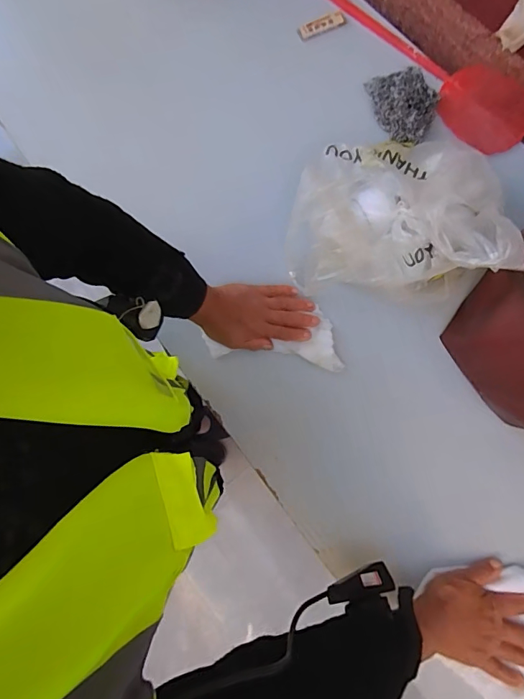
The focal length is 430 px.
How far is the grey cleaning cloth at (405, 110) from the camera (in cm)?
64.0
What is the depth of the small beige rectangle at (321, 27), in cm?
70.2
